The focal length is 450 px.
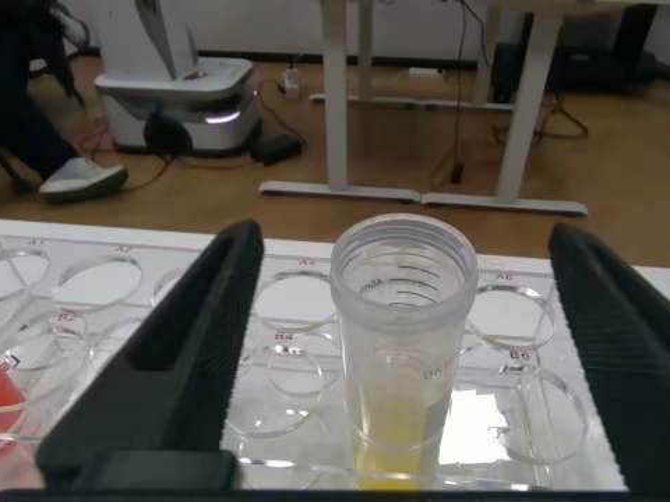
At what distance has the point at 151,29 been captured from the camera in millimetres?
1737

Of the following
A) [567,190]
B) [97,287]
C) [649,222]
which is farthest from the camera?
[567,190]

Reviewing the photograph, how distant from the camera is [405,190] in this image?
1653 mm

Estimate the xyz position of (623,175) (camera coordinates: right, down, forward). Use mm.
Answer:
(1179, -311, 1755)

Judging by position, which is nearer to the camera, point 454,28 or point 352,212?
point 352,212

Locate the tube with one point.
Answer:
(402, 347)

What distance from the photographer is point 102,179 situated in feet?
5.363

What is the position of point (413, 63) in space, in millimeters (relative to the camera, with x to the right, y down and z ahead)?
(525, -1236, 2960)

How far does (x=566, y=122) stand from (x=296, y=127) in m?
1.323

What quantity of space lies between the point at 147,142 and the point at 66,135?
50.5 centimetres

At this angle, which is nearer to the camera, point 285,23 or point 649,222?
point 649,222

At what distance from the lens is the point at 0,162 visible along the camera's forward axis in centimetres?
171.3

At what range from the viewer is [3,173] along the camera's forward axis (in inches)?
73.78

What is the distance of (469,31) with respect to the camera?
277.0 cm

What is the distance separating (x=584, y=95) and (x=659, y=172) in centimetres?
87.7

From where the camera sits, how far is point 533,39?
4.035 ft

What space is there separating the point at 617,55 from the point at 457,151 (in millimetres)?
1324

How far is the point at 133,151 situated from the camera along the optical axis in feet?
6.530
